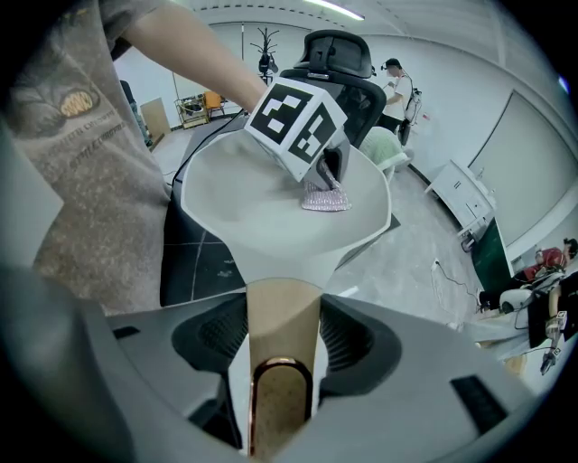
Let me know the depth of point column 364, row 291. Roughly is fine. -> Approx. 91 cm
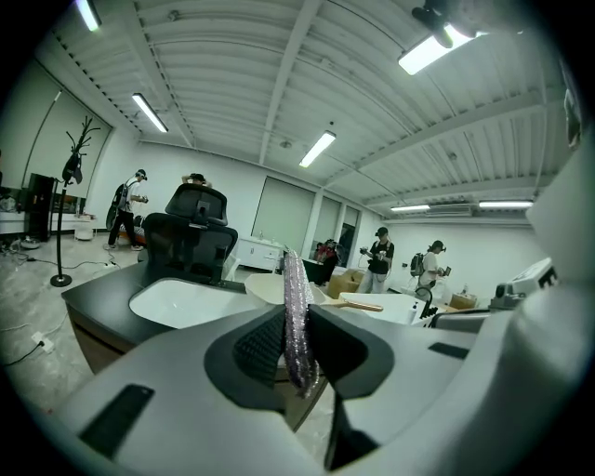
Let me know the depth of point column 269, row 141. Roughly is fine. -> Approx. 260 cm
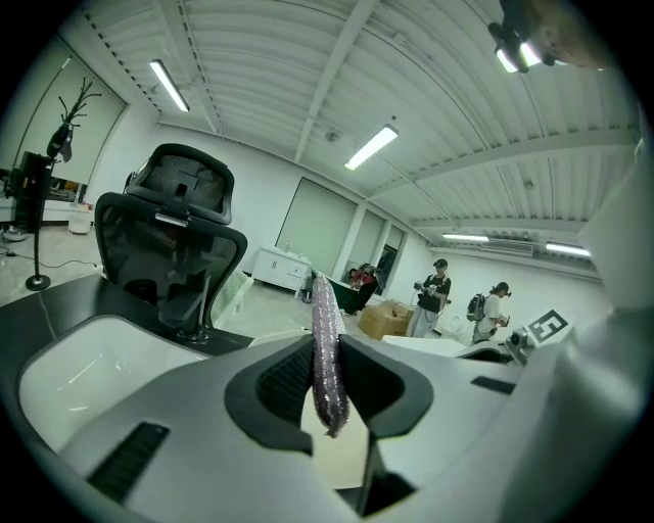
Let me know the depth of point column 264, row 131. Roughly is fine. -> Approx. 237 cm
